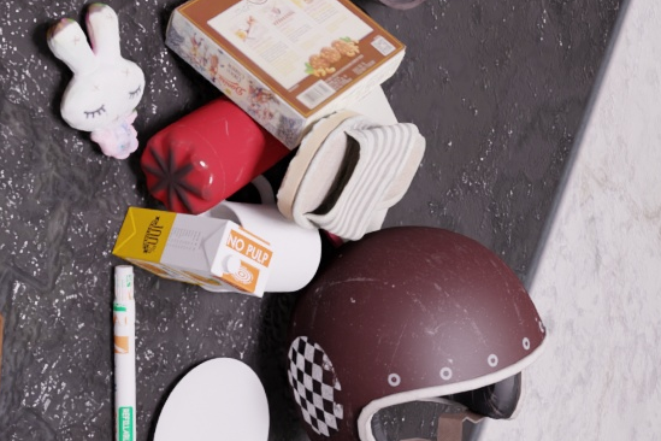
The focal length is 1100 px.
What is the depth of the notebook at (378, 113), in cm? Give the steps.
Endpoints: (369, 89), (350, 238)
Actual size ~ 14.0 cm
Size in the image = sqrt((369 - 350)**2 + (238 - 89)**2) = 150 px
Distance = focal length * actual size / size in the image = 1100 * 14.0 / 150 = 102.7 cm
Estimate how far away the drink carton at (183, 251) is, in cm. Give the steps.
Endpoints: (117, 235), (268, 264)
Actual size ~ 11.8 cm
Size in the image = sqrt((268 - 117)**2 + (264 - 235)**2) = 154 px
Distance = focal length * actual size / size in the image = 1100 * 11.8 / 154 = 84.3 cm
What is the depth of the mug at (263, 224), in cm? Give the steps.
Endpoints: (223, 201), (298, 290)
Actual size ~ 9.9 cm
Size in the image = sqrt((298 - 223)**2 + (290 - 201)**2) = 116 px
Distance = focal length * actual size / size in the image = 1100 * 9.9 / 116 = 93.9 cm
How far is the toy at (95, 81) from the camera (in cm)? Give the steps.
Endpoints: (93, 3), (121, 159)
Actual size ~ 12.0 cm
Size in the image = sqrt((121 - 93)**2 + (159 - 3)**2) = 158 px
Distance = focal length * actual size / size in the image = 1100 * 12.0 / 158 = 83.5 cm
